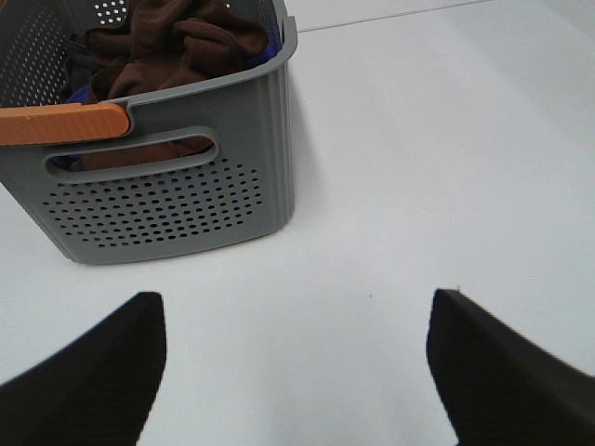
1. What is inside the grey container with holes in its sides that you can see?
crumpled brown and dark blue cloth
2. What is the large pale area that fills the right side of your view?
It is an empty part of a white tabletop.
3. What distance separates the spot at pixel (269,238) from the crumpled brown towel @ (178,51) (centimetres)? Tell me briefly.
Approximately 20.5 cm.
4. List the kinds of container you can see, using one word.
basket
